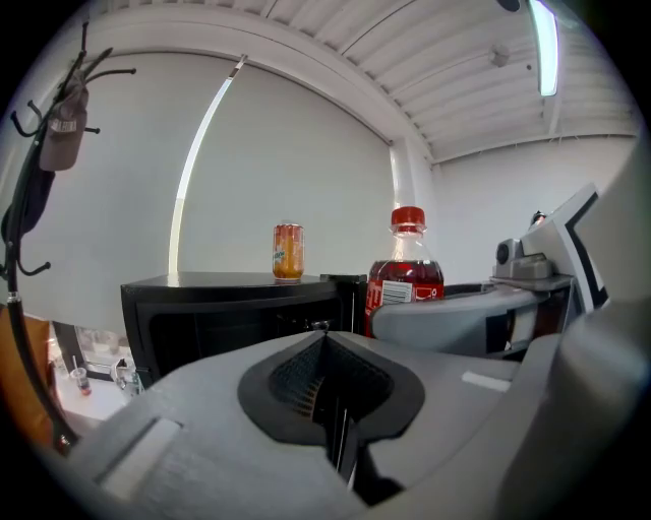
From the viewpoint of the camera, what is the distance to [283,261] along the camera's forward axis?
0.286m

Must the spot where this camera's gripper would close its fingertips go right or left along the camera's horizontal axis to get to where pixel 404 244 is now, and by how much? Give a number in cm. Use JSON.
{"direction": "right", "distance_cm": 5.4}

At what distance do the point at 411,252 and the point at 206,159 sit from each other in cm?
92.0

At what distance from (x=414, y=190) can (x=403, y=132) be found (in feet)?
2.618

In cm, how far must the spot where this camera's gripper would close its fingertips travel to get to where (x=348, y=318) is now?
21.5

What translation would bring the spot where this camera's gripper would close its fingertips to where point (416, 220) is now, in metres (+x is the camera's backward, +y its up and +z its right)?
(-0.003, 0.084, 0.067)

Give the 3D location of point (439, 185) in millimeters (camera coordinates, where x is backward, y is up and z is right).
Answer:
(-1948, 1144, 1801)

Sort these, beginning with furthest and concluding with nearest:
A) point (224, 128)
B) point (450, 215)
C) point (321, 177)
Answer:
point (450, 215) → point (321, 177) → point (224, 128)

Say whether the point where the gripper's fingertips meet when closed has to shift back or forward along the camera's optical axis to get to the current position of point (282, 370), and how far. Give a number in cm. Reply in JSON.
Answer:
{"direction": "back", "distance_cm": 4.9}

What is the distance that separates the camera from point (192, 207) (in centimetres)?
54.6

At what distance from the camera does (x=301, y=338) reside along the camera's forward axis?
0.093 meters

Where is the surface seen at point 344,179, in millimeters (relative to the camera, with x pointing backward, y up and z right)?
(-1094, 604, 147)

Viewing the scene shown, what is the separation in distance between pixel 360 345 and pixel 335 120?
1.586 metres

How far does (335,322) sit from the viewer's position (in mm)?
315

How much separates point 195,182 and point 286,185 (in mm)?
471

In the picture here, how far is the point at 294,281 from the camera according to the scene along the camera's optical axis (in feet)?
0.882

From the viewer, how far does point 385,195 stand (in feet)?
4.699

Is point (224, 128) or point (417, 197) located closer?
point (224, 128)

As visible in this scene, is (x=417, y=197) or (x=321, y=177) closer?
(x=321, y=177)

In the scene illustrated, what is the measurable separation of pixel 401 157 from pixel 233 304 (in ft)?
6.812

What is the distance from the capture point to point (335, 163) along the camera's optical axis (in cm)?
104.5

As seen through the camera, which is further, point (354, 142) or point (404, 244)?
point (354, 142)

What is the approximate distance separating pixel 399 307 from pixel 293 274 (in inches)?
9.43

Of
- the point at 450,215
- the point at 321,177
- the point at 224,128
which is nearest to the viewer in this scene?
the point at 224,128

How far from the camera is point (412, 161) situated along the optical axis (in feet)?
4.842

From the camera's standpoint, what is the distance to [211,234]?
0.600m

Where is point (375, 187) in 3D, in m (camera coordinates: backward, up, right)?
(-1.341, 0.671, 0.481)
